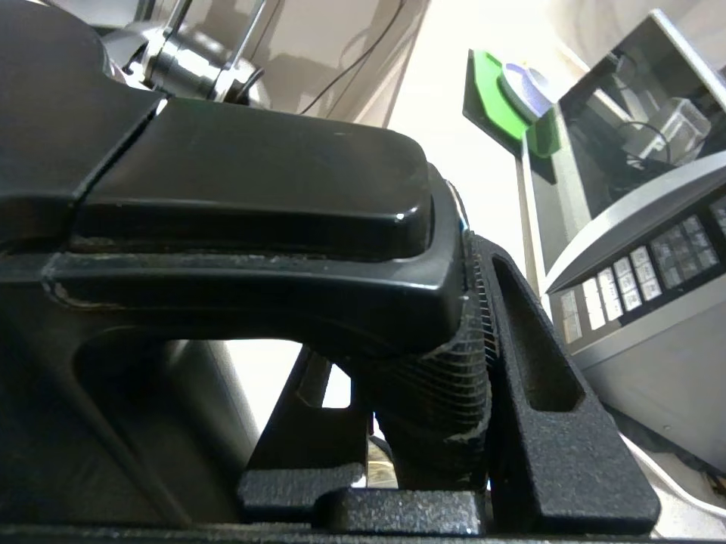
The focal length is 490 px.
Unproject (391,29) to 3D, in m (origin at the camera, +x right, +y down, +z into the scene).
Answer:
(0.074, -0.628, 1.266)

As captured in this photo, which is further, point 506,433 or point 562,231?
point 562,231

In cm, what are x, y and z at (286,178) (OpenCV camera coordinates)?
(-1.1, -1.3, 6.9)

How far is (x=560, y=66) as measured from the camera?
1.197 m

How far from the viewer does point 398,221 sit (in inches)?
2.48

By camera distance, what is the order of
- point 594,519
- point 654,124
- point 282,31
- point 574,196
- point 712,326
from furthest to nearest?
point 282,31 → point 574,196 → point 654,124 → point 712,326 → point 594,519

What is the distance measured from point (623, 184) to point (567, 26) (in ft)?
2.734

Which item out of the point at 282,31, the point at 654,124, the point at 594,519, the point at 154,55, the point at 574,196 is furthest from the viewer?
the point at 282,31

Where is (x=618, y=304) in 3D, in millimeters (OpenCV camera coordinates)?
(250, 32, 467)

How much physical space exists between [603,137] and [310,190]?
0.642 metres

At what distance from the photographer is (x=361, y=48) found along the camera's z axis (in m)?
1.414

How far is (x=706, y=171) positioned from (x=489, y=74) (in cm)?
55.2

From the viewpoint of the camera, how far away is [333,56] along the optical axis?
4.802 feet

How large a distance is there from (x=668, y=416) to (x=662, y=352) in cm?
12.8

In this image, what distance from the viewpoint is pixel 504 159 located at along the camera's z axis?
0.810 metres

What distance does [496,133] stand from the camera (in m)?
0.839

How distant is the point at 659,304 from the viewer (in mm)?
427

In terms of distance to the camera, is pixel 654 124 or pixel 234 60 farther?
pixel 234 60

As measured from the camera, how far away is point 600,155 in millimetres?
596

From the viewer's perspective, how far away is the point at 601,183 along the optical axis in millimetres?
567

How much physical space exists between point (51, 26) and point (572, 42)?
134.1cm

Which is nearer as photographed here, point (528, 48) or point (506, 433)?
point (506, 433)

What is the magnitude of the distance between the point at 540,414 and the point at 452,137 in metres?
0.725
